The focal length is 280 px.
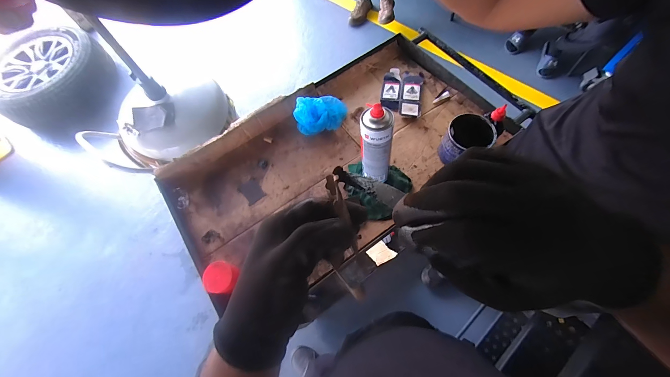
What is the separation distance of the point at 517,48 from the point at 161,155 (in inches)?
87.06

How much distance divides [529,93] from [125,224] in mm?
2539

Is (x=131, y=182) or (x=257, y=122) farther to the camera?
(x=131, y=182)

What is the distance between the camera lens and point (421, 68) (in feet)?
2.760

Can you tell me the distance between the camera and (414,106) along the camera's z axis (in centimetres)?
77.2

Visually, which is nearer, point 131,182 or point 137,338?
point 137,338

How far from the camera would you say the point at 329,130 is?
77.8 cm

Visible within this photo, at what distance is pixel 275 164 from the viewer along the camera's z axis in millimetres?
754

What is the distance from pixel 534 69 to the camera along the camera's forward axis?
72.74 inches

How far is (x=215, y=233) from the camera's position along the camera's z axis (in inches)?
27.09

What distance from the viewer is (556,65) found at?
69.47 inches

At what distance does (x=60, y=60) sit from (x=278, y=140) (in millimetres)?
2145

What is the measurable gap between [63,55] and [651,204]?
9.476 ft

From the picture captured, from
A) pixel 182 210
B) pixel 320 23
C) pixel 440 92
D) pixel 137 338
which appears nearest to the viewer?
pixel 182 210

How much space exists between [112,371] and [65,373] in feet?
0.702

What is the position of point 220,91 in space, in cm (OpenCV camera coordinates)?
(-42.6, -36.1, 105.5)

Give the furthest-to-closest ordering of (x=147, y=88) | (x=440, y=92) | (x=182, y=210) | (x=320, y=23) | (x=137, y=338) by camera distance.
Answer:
(x=320, y=23), (x=137, y=338), (x=147, y=88), (x=440, y=92), (x=182, y=210)

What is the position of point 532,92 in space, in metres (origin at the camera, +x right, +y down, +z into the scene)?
(1.195, -0.581, 1.718)

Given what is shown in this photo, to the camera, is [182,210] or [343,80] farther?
[343,80]

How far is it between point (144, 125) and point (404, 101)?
0.842m

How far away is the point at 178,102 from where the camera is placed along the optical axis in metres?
0.966

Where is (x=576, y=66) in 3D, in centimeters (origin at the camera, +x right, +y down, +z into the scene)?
(143.4, -72.7, 168.7)

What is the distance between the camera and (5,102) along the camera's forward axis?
5.883 ft
